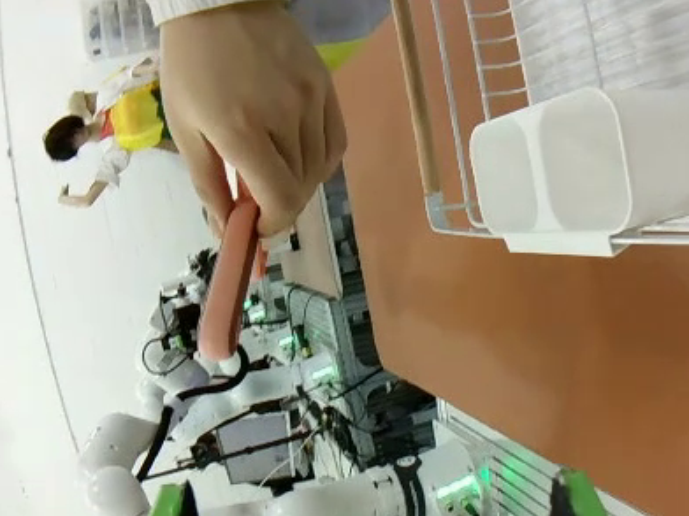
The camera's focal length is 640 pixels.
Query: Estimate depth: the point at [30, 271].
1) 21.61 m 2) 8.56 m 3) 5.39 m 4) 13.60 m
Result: 3) 5.39 m
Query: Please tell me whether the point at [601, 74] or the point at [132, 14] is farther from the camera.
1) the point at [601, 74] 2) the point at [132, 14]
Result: 2) the point at [132, 14]
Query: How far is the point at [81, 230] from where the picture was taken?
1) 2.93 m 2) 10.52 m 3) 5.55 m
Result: 3) 5.55 m
